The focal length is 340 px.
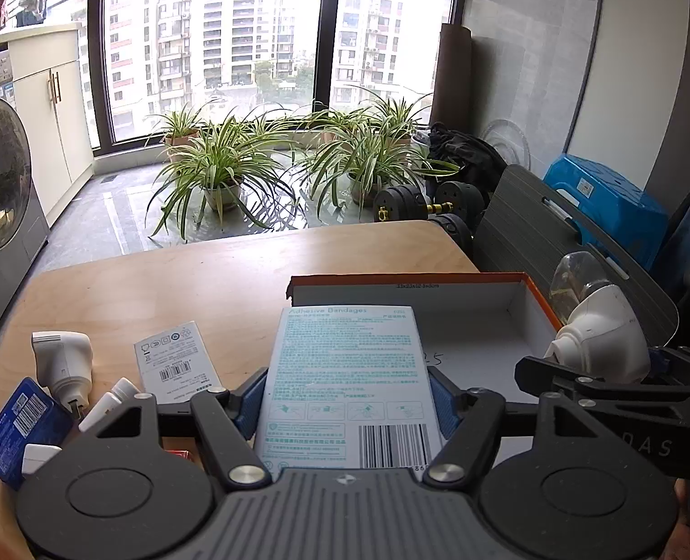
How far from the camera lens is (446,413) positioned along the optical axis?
0.349 ft

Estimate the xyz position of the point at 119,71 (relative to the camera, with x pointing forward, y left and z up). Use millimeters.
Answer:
(1184, 1142, 1082)

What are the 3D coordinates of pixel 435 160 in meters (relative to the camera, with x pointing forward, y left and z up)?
(1.133, -0.323, 0.430)

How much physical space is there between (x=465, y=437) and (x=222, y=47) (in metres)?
1.81

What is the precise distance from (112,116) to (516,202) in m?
1.88

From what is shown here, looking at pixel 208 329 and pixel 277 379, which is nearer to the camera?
pixel 277 379

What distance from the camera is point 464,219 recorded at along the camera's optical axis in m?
1.05

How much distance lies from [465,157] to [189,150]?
102.7 cm

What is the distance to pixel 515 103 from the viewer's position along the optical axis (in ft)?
3.88

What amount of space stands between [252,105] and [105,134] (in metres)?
0.83

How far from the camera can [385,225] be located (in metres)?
0.43

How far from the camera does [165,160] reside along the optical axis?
58.73 inches

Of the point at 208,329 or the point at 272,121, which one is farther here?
the point at 272,121

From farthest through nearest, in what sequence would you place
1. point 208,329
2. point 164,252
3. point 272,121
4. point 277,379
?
point 272,121 → point 164,252 → point 208,329 → point 277,379

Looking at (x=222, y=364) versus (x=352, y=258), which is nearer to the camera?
(x=222, y=364)

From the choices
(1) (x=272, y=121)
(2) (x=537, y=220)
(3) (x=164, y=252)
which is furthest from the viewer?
(1) (x=272, y=121)

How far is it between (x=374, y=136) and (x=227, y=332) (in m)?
1.00

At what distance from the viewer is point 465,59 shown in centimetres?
128.1

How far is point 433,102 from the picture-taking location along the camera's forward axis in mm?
1418

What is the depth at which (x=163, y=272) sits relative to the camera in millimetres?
334

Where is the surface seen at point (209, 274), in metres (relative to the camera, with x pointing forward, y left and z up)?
(0.335, 0.141, 0.007)

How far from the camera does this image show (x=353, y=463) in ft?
0.32

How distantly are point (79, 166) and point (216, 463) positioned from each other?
1817 mm
